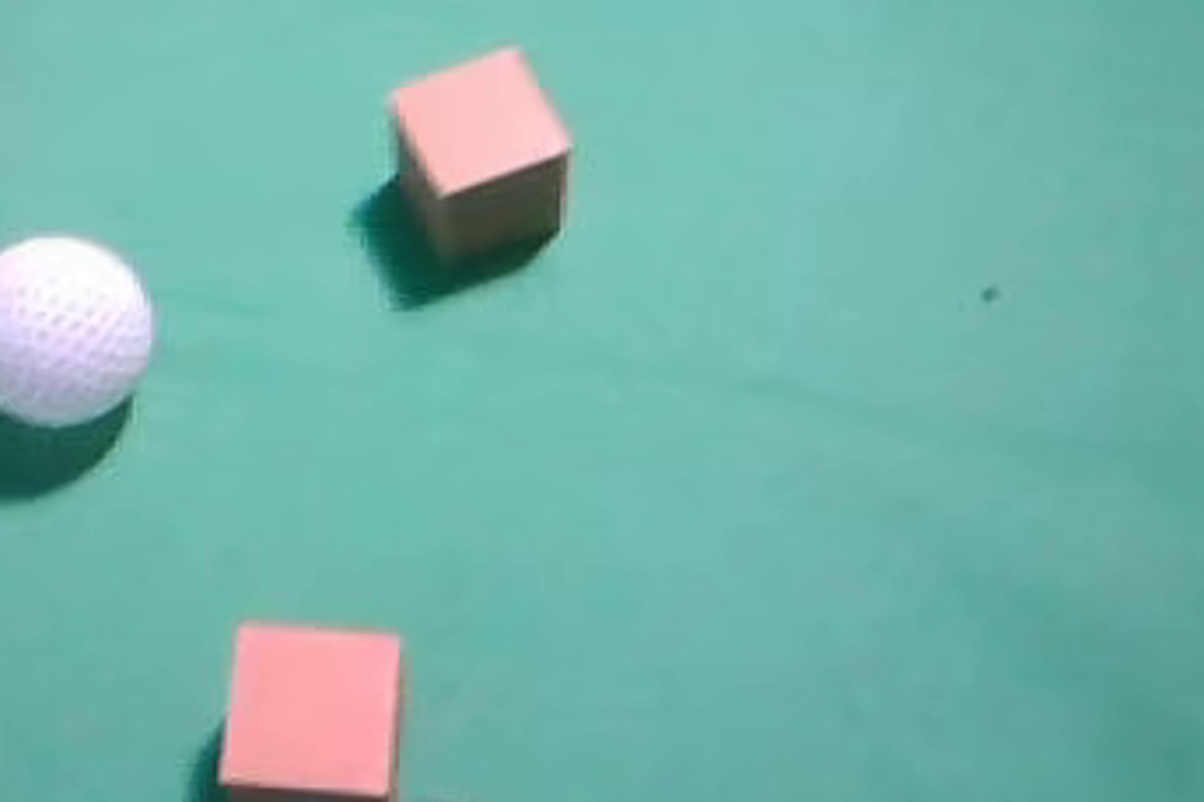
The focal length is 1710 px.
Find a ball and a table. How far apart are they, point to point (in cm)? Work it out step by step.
Ball: at (61, 323), depth: about 34.4 cm
Table: at (1072, 688), depth: about 33.8 cm
Gap across the image: about 21.2 cm
Depth gap = 34.4 - 33.8 = 0.6 cm
Distance = sqrt(gap across the image^2 + depth gap^2) = sqrt(21.2^2 + 0.6^2) = 21.2 cm
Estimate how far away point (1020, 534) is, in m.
0.354
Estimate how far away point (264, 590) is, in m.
0.355
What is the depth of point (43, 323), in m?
0.344
